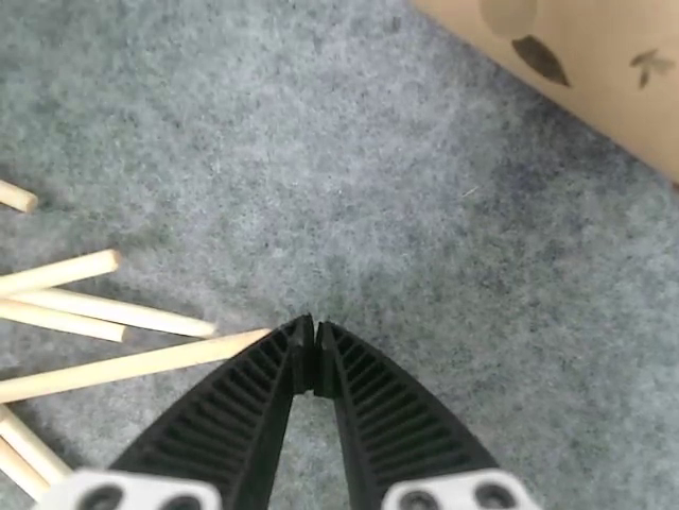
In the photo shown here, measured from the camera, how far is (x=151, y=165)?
142 mm

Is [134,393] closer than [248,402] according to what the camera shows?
No

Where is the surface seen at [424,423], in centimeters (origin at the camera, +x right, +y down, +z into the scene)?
(1.4, 3.2, 9.0)

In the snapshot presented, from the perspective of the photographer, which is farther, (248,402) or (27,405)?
(27,405)

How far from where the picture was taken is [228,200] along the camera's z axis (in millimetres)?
140

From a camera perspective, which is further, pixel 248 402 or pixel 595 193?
pixel 595 193

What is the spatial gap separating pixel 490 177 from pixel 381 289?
0.045m

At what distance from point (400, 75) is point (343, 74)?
0.056ft

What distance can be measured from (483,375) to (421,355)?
0.018 meters

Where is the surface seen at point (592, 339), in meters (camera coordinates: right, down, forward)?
(0.067, 0.023, 0.133)

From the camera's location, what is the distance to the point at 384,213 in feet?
0.452

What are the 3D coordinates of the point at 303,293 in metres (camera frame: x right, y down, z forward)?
(-0.013, 0.011, 0.136)

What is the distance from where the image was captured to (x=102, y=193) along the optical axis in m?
0.141

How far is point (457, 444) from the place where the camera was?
0.086 m

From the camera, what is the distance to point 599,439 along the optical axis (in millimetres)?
130

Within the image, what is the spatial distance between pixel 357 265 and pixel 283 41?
7.1 cm

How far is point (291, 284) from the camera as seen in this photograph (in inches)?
5.37

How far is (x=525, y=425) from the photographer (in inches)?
5.19

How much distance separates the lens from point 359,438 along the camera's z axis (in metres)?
0.088

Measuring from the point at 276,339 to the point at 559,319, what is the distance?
0.078 metres
